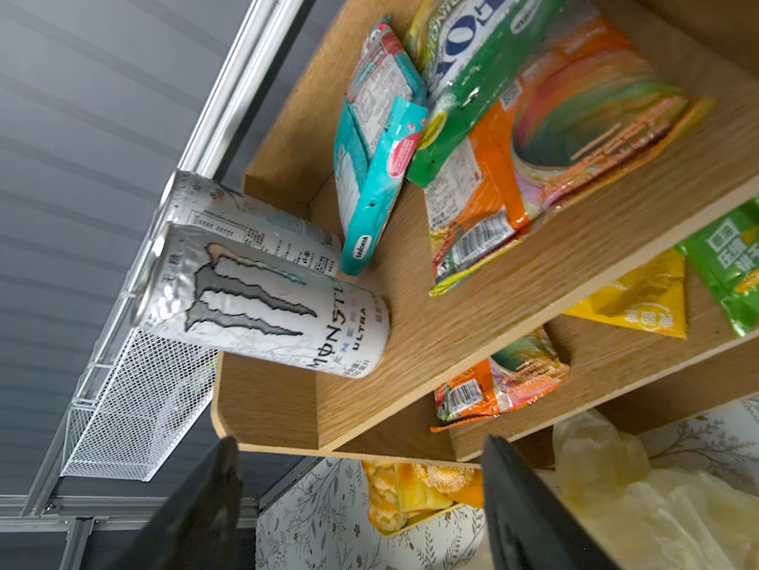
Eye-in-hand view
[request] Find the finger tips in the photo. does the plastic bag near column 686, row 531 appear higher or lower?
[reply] lower
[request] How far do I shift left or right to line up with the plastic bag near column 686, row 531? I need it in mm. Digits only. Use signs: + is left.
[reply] -225
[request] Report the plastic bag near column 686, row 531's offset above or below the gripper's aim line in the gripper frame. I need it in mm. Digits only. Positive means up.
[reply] -201
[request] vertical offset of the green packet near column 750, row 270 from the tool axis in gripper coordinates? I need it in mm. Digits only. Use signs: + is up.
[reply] -26
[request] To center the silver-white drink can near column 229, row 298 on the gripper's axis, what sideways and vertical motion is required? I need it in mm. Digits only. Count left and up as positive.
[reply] (66, -26)
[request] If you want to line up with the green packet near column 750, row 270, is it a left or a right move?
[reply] right
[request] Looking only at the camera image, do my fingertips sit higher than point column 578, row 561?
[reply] yes
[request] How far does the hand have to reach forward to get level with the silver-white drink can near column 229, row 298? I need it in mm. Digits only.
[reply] 102
